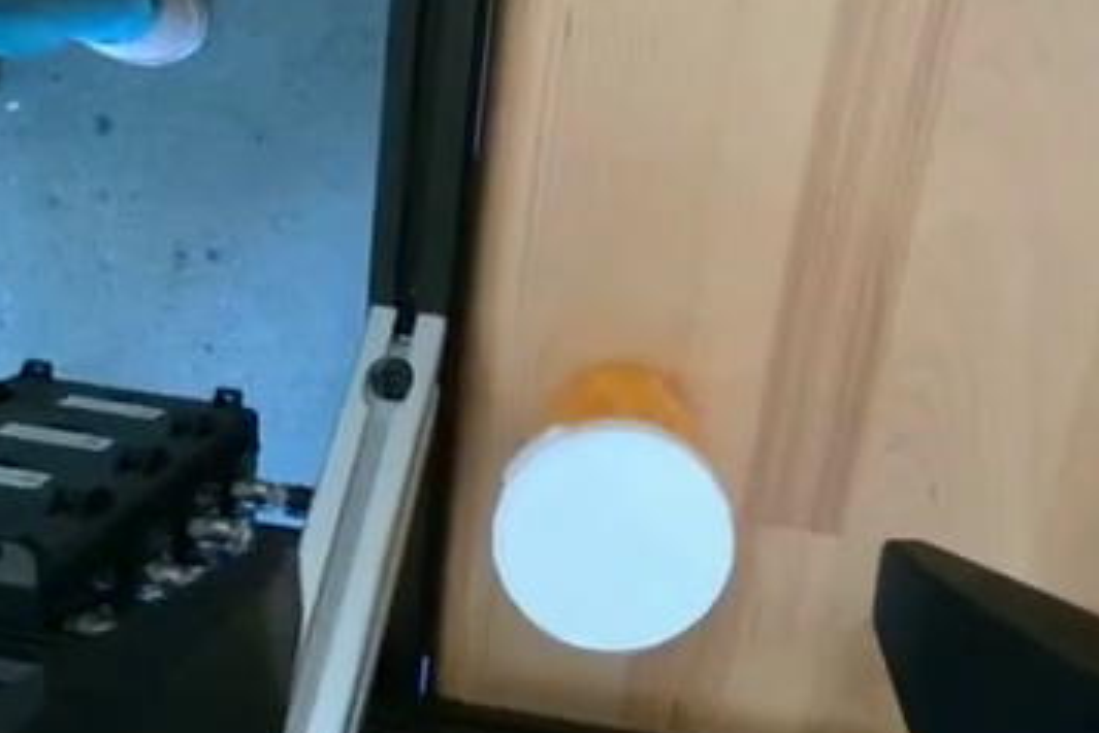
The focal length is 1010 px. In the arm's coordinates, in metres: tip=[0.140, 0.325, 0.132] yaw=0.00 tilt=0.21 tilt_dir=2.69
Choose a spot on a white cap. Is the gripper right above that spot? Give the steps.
White cap: pixel (614, 514)
Spot straight below the gripper: (665, 343)
Gap right in the image ~ -0.006 m
Gap up in the image ~ -0.019 m
Image right, in the arm's axes = (cos(yaw), sin(yaw)) = (cos(0.00), sin(0.00)) = (1.000, 0.000)
Image up, in the arm's axes = (-sin(yaw), cos(yaw)) = (0.000, 1.000)
Move = gap right * image right + gap up * image up = -0.006 * (1.000, 0.000) + (-0.019) * (0.000, 1.000) = (-0.006, -0.019) m
New position = tip + move = (0.140, 0.325) + (-0.006, -0.019) = (0.134, 0.306) m
Distance to move = sqrt((-0.006)**2 + (-0.019)**2) = 0.01992 m
Lined up (within 0.02 m)? 0.01992 < 0.02, so yes
